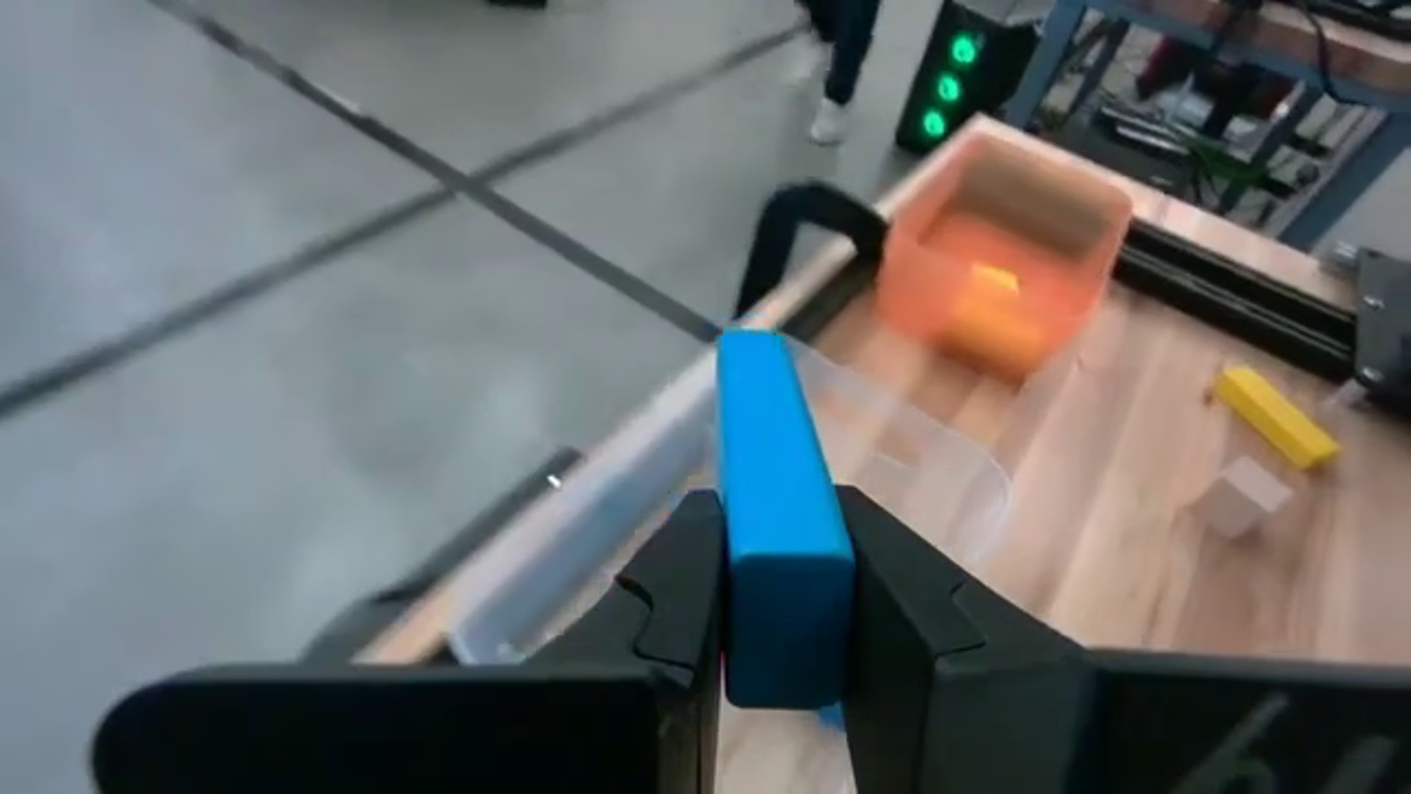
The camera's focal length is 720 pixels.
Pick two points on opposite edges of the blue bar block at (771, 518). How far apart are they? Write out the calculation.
Actual size ≈ 1.4 cm
Edge pixels: (725, 521), (840, 516)
Size in pixels = √((840 - 725)² + (521 - 516)²) = 115 px
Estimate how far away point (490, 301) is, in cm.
172.9
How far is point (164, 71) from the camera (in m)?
2.180
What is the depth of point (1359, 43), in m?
1.134
